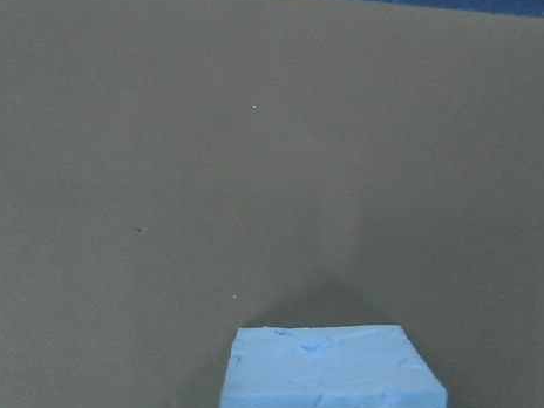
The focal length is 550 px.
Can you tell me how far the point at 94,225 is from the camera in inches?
8.10

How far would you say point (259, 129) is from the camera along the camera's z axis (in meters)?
0.203

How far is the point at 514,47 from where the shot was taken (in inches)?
7.85

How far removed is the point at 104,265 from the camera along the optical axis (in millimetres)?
206

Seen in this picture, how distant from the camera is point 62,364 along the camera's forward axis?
20.8 cm

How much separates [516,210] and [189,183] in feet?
0.403

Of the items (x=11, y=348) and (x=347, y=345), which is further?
(x=11, y=348)

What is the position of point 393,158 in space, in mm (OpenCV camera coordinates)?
(45, -17, 202)

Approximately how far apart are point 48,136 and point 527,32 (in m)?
0.183

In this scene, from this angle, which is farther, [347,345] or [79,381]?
[79,381]

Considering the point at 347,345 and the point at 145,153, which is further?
the point at 145,153

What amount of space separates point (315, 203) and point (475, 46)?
84 mm

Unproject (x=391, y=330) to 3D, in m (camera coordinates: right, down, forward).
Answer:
(0.043, 0.045, 0.196)

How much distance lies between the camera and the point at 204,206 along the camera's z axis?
0.671 ft

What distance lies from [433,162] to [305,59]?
6.1 centimetres

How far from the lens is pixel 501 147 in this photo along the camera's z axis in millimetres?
201

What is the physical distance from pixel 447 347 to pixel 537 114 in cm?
9.4

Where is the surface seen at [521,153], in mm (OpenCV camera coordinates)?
(93, -19, 201)

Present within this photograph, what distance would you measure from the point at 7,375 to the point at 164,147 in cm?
10.3

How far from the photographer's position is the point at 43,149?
0.205m

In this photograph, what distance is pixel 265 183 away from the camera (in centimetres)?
20.4
